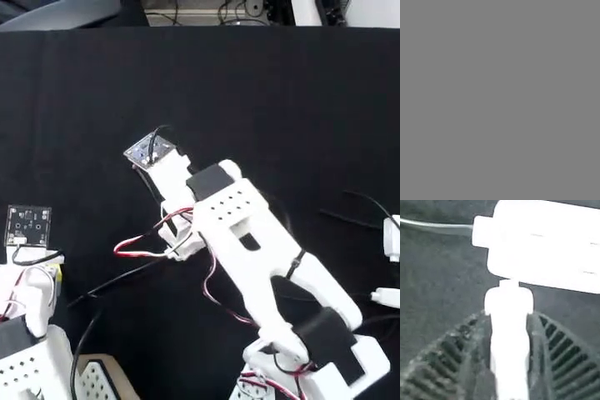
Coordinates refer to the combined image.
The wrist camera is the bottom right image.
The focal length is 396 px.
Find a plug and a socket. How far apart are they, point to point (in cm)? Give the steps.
Plug: pixel (509, 363), depth ≈ 11.9 cm
Socket: pixel (552, 244), depth ≈ 14.8 cm
Offset across the image ≈ 4.1 cm
Depth offset = 14.8 - 11.9 = 2.9 cm
Distance = √(offset across the image² + depth offset²) = √(4.1² + 2.9²) = 5.0 cm
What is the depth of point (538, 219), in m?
0.146
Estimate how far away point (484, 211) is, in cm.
16.2
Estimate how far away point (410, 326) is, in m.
0.185
